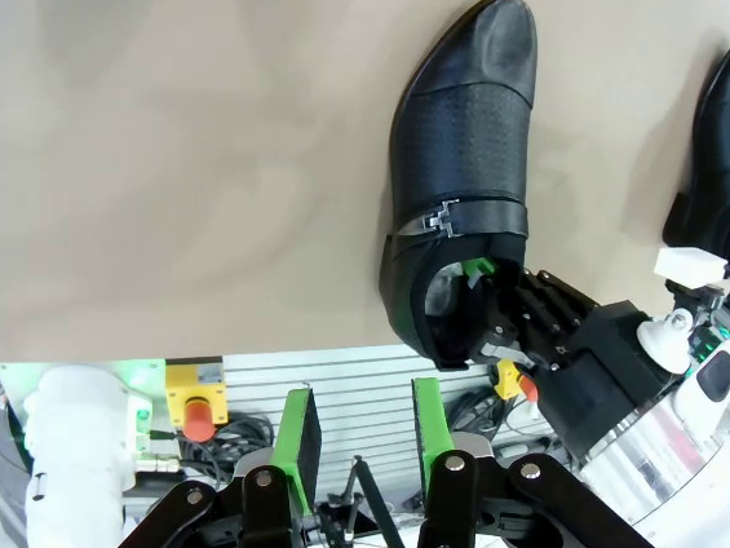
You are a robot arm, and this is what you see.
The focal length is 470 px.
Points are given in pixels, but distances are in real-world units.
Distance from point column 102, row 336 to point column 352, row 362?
14.6 in
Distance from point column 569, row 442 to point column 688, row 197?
14.2 in
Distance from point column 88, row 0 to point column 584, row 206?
17.8 in
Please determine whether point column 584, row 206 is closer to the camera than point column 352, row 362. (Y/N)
Y
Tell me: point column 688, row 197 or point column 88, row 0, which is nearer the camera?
point column 88, row 0
